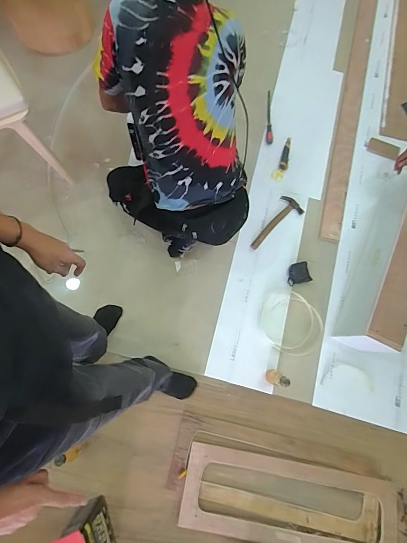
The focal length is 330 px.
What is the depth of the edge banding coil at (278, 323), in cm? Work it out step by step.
Endpoints: (291, 289), (291, 355)
Actual span ≈ 25.8 cm
Span in pixels = 355 - 289 = 66 px
Distance from the camera = focal length × actual span / span in pixels = 330 × 25.8 / 66 = 129.0 cm
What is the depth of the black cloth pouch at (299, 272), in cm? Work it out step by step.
Endpoints: (287, 283), (311, 277)
Actual span ≈ 10.2 cm
Span in pixels = √((311 - 287)² + (283 - 277)²) = 25 px
Distance from the camera = focal length × actual span / span in pixels = 330 × 10.2 / 25 = 134.6 cm
